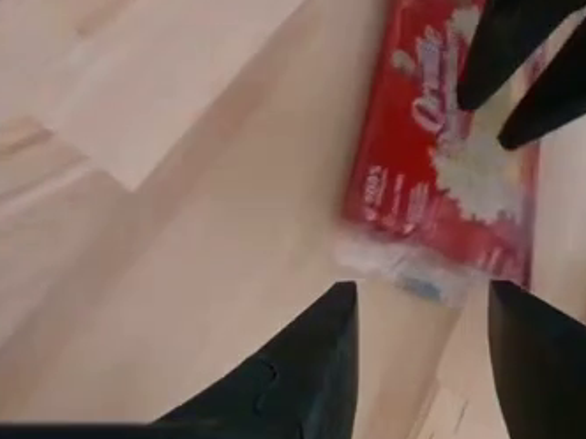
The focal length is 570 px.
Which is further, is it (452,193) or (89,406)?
(452,193)

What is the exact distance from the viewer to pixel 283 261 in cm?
22.0

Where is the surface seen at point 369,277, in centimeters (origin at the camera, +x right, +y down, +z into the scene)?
(3.2, 2.4, 23.4)

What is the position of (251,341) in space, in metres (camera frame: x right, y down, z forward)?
(-0.014, 0.043, 0.207)

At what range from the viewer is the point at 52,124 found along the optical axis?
0.643 feet

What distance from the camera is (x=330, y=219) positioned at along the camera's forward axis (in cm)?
23.3

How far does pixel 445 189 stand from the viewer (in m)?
0.25

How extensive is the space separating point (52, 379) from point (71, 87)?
94 millimetres

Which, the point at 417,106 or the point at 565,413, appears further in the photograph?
the point at 417,106

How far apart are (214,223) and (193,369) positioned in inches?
2.00

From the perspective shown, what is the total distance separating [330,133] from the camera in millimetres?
243

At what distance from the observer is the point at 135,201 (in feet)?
0.66

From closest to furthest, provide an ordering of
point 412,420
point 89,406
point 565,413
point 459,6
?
point 565,413
point 89,406
point 412,420
point 459,6

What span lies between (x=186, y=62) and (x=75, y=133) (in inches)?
1.96

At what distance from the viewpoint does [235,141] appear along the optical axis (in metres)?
0.22

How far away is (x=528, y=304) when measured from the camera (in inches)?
3.52

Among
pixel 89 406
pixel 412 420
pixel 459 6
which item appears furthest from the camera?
pixel 459 6

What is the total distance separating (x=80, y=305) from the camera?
0.19m

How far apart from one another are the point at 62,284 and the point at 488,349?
0.576ft

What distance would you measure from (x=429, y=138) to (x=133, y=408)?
16.2 centimetres

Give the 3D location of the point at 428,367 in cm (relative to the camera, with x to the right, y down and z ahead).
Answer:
(5.7, 6.2, 23.6)

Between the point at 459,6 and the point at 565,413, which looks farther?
the point at 459,6

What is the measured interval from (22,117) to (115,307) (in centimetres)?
6.7
